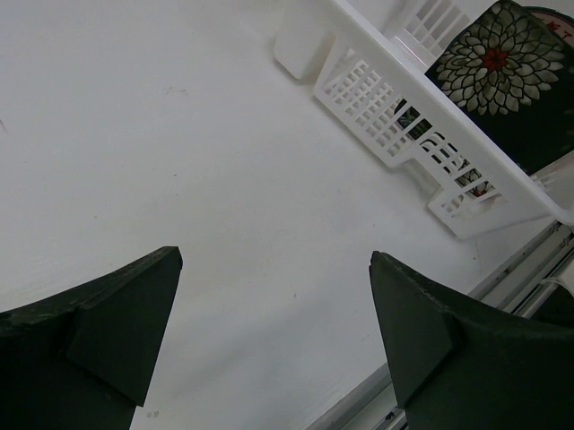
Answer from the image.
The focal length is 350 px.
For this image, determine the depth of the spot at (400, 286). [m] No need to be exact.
0.11
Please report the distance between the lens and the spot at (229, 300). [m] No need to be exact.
0.34
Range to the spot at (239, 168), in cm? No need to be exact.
40
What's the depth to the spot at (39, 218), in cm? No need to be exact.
30
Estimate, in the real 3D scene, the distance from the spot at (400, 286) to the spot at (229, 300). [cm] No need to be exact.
25
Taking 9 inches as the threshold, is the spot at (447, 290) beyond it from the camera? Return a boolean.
false
